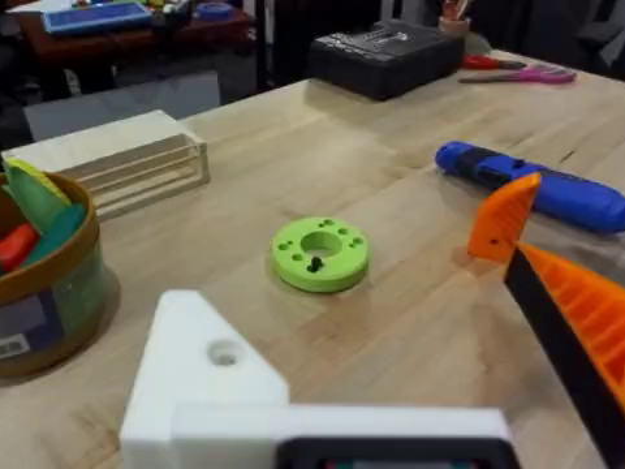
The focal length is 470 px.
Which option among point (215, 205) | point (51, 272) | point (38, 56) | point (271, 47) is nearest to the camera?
point (51, 272)

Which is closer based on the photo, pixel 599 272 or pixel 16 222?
pixel 16 222

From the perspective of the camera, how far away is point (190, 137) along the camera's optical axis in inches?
20.53

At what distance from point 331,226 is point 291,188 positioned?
10.8 cm

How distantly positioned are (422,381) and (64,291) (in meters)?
0.26

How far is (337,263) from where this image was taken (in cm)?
40.9

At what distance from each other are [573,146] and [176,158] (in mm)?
511

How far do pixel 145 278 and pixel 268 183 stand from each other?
0.19 m

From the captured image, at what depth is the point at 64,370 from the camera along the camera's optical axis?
334 mm

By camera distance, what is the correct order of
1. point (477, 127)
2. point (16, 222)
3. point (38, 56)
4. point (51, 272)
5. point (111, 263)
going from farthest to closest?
point (38, 56) > point (477, 127) > point (111, 263) > point (16, 222) > point (51, 272)

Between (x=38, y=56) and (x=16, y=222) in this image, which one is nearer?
(x=16, y=222)

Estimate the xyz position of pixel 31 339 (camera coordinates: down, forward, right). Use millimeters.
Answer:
(69, 304, -186)

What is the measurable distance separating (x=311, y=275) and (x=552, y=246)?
24.6 centimetres

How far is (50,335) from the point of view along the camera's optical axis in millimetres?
312

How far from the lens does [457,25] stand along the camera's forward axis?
0.91 meters

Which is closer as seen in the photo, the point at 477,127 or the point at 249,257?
the point at 249,257

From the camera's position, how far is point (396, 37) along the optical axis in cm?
81.5

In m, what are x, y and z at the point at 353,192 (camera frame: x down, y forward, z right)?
(-0.048, 0.540, 0.046)

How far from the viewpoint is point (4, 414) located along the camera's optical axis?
30.3 centimetres

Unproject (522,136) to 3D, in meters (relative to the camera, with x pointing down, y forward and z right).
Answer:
(-0.134, 0.666, 0.286)

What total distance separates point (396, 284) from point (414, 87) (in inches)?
18.67

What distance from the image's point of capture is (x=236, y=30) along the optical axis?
154.7 centimetres

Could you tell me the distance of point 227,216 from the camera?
49.2cm
